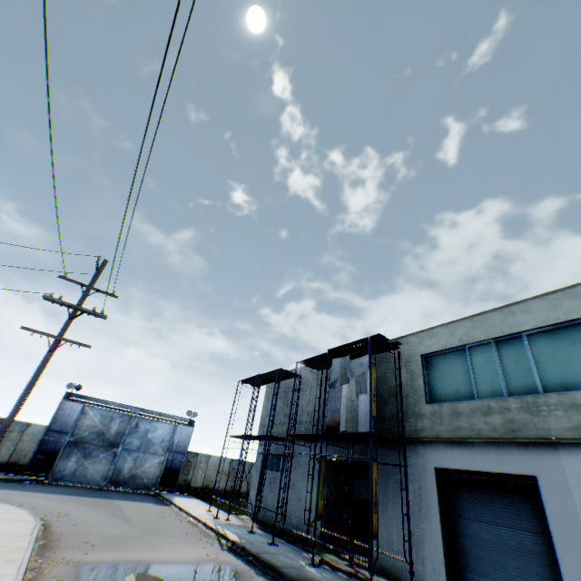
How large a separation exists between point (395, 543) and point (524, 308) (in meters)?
10.9

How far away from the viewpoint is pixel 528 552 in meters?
9.02

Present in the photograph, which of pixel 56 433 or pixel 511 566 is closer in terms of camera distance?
pixel 511 566

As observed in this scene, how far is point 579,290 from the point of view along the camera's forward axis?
1023cm

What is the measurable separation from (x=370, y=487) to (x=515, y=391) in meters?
6.42

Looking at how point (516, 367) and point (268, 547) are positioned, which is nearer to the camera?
point (516, 367)

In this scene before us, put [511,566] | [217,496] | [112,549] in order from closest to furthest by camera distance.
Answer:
[511,566] < [112,549] < [217,496]

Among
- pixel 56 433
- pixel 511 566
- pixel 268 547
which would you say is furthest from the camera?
pixel 56 433

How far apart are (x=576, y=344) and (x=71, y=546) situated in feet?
60.3

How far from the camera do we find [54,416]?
23812 mm

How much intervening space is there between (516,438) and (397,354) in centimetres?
620

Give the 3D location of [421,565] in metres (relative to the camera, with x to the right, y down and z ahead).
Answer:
(4.94, 10.35, 10.95)

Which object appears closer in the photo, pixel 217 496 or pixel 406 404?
pixel 406 404

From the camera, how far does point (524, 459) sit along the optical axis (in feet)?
32.0

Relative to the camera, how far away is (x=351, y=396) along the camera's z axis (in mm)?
13453

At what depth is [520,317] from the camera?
37.5 ft

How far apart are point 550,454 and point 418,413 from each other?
4.70m

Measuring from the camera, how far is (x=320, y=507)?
12.5 m

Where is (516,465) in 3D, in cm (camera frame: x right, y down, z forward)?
(766, 593, 986)

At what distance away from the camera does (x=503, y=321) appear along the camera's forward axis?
468 inches

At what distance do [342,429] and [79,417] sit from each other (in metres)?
23.8

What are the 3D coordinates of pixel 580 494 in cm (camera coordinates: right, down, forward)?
(840, 590, 841)

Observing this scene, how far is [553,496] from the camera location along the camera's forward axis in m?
8.85
